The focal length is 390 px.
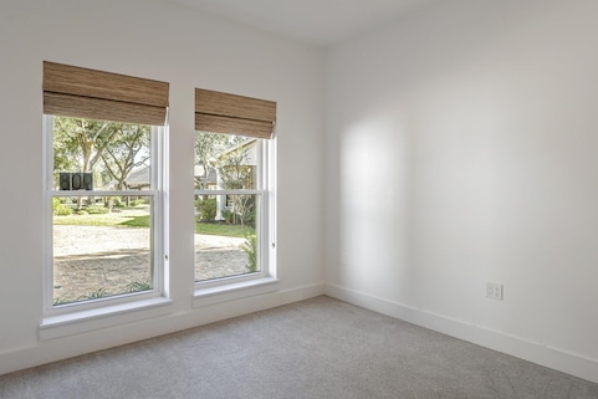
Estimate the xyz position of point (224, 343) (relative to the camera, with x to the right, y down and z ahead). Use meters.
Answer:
(-0.60, 1.16, 3.10)

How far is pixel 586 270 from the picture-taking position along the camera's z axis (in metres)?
2.66

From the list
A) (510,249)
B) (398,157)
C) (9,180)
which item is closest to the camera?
(9,180)

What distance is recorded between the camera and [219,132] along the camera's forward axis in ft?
12.1

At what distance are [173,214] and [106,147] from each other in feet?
2.56

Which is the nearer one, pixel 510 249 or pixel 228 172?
pixel 510 249

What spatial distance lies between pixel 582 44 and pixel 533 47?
0.29 meters

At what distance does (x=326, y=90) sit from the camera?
4.49 metres

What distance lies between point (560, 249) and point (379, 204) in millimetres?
1559

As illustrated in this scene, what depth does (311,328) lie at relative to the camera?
346 cm

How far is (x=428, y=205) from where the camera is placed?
3.54 metres

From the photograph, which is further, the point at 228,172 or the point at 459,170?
the point at 228,172

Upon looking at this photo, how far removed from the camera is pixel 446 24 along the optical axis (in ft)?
11.0

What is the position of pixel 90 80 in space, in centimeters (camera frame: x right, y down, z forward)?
(-160, -91, 287)

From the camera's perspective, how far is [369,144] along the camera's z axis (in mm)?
4020

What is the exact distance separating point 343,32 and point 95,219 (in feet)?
9.82

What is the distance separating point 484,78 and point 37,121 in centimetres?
338

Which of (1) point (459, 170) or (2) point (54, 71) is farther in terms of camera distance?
(1) point (459, 170)

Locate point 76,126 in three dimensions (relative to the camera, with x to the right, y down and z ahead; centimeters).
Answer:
(-176, -58, 297)

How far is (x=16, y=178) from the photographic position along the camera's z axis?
2.57 meters

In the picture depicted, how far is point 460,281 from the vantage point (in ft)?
10.9

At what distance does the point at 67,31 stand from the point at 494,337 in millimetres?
3977

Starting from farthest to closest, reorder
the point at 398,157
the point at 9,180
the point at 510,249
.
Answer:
the point at 398,157
the point at 510,249
the point at 9,180
